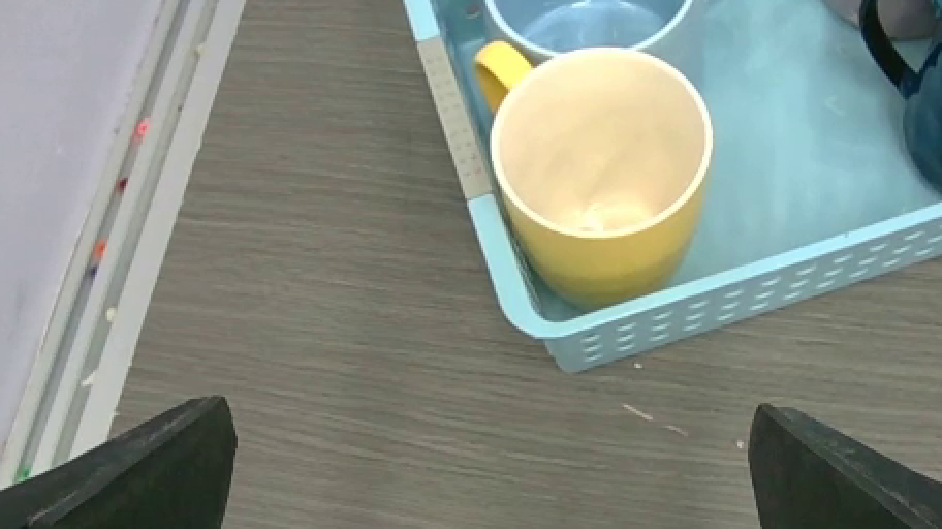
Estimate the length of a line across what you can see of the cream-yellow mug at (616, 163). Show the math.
Real span ~ 7.9 cm
Opposite edges: (498, 183), (712, 148)
Span in pixels = sqrt((712 - 498)**2 + (183 - 148)**2) = 217 px
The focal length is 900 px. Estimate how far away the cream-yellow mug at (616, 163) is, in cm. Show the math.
Depth = focal length * real span / span in pixels = 900 * 7.9 / 217 = 32.8 cm
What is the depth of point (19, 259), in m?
0.477
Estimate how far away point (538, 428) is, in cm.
39.8
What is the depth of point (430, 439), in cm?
40.2
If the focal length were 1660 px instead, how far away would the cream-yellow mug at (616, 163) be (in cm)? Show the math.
Depth = focal length * real span / span in pixels = 1660 * 7.9 / 217 = 60.4 cm
